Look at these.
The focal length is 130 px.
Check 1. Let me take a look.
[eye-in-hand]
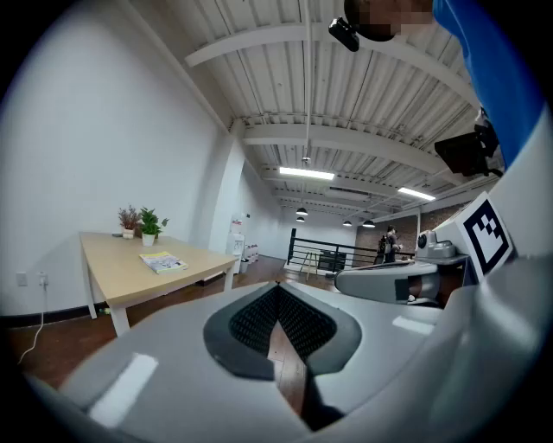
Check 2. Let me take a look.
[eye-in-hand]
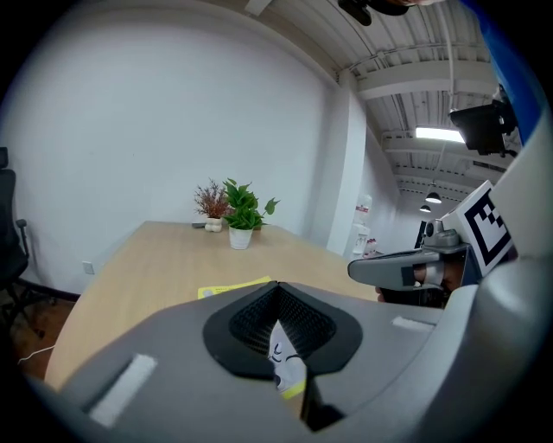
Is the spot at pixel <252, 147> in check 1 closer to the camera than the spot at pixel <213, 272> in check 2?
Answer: No.
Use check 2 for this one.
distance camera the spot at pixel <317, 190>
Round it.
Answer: 1.4 metres.
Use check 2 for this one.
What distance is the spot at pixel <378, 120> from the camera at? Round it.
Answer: 1.9 metres.
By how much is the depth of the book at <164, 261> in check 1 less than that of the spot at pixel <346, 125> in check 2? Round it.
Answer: 0.6 metres.
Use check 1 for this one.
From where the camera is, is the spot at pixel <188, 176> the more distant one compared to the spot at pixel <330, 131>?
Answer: No.
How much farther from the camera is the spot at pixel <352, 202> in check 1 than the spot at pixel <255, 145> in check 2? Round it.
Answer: 3.5 metres.
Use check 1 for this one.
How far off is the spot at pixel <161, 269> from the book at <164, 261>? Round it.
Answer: 0.1 metres.
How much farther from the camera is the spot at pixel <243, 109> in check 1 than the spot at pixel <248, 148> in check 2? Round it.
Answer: 1.0 metres.
